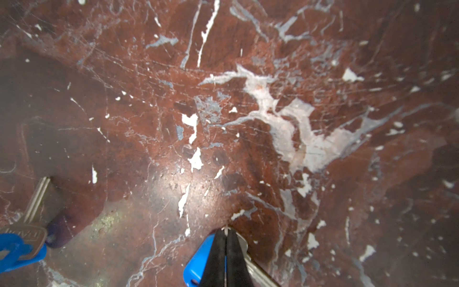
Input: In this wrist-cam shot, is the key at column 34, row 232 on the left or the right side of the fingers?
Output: Measured against the claw, the key at column 34, row 232 lies left.
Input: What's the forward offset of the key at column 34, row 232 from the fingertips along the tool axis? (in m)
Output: Projected onto the approach axis, the distance from the fingertips to the key at column 34, row 232 comes to 0.013 metres.
